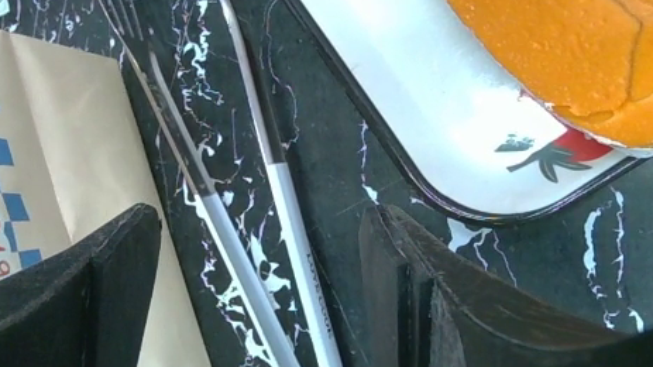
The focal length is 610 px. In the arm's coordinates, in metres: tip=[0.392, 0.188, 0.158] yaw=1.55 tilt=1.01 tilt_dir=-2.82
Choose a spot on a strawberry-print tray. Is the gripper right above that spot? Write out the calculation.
Strawberry-print tray: pixel (488, 154)
Going straight down, the gripper lands at: (414, 197)
Error right in the image ~ 0.034 m
Error up in the image ~ 0.019 m
Image right, in the arm's axes = (cos(yaw), sin(yaw)) = (cos(1.55), sin(1.55)) = (0.021, 1.000)
Image up, in the arm's axes = (-sin(yaw), cos(yaw)) = (-1.000, 0.021)
Move = error right * image right + error up * image up = 0.034 * (0.021, 1.000) + 0.019 * (-1.000, 0.021) = (-0.018, 0.034) m
Goal = tip + move = (0.392, 0.188) + (-0.018, 0.034) = (0.374, 0.222) m
Length of the move = sqrt((-0.018)**2 + 0.034**2) = 0.038 m
Lined up (within 0.02 m)? 0.038 >= 0.02, so no
